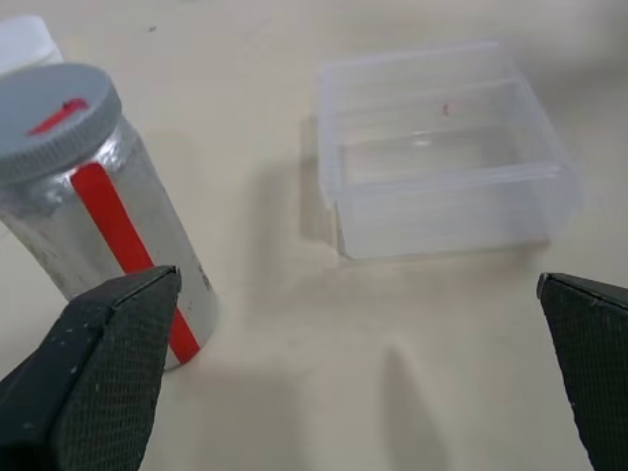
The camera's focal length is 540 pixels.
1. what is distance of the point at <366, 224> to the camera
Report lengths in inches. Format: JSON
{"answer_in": 9.4}
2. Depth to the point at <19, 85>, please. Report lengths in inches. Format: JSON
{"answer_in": 6.7}
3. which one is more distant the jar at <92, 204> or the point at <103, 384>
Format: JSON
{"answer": "jar at <92, 204>"}
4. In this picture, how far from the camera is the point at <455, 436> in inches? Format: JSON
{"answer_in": 7.0}
